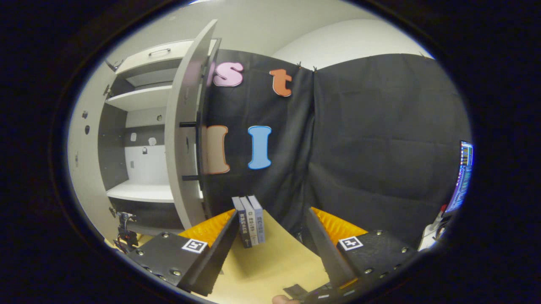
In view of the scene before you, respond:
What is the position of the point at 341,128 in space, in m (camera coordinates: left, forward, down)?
(-0.446, 0.737, -0.184)

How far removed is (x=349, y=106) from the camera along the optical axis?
0.670 meters

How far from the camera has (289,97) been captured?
86.7 centimetres

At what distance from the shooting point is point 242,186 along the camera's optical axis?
2.725ft

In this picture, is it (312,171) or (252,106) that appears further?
(312,171)

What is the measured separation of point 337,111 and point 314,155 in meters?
0.394

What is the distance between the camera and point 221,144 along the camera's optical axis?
2.406 ft

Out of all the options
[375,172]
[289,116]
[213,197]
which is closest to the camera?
[375,172]

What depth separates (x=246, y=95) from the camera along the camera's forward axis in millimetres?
746

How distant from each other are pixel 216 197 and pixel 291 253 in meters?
0.584

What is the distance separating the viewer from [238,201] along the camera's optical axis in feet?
1.908

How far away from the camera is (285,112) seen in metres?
0.873

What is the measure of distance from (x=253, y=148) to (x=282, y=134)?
0.229 m

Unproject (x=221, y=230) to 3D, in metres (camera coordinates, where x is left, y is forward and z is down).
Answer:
(0.043, 0.095, 0.076)

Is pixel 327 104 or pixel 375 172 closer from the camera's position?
pixel 375 172

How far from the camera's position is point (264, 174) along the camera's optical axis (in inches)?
35.02

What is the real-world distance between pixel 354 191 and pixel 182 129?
86.5cm

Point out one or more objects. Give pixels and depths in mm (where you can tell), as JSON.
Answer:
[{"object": "pale open door", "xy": [183, 139], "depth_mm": 222}, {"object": "lit screen", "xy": [462, 175]}]
